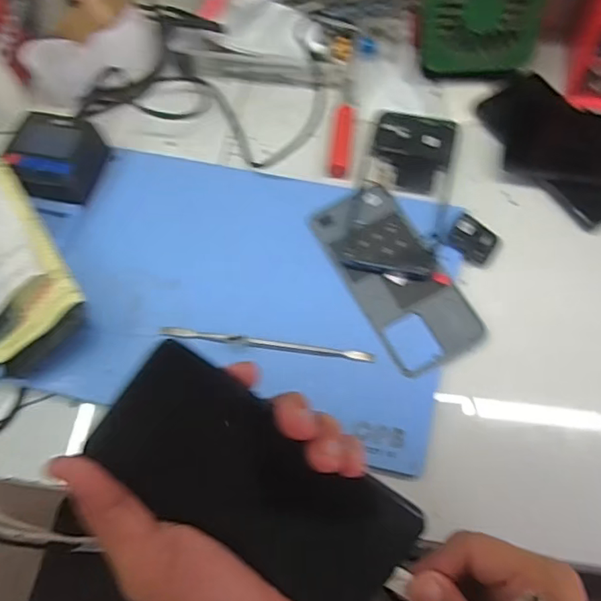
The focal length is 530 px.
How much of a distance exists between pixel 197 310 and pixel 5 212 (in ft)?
0.50

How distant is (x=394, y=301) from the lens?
0.40 m

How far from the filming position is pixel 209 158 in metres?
0.49

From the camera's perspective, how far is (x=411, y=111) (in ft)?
1.61

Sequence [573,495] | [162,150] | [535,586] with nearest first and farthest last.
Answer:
[535,586]
[162,150]
[573,495]

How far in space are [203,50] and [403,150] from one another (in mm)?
207

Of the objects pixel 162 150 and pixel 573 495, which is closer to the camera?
pixel 162 150

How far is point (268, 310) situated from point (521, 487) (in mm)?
507

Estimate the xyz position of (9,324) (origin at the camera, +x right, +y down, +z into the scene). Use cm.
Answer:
(-20.1, 1.9, 39.7)

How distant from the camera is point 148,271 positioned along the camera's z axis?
442 millimetres

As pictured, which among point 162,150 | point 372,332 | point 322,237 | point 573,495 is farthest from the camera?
point 573,495

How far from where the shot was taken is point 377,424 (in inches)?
14.38

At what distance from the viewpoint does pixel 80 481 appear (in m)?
0.24

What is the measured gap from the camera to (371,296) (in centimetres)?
40.6

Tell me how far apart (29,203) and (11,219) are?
0.98 inches

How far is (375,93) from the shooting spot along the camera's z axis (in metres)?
0.50

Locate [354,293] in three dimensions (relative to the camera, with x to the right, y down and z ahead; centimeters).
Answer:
(4.3, -0.4, 40.8)

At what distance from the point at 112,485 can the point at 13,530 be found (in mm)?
204

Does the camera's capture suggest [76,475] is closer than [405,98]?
Yes

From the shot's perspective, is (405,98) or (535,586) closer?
(535,586)

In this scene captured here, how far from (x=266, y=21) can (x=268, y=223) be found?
0.20 m

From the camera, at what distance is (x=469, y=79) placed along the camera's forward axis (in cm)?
50.0

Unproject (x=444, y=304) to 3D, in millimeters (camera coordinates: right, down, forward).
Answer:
(111, 4, 399)
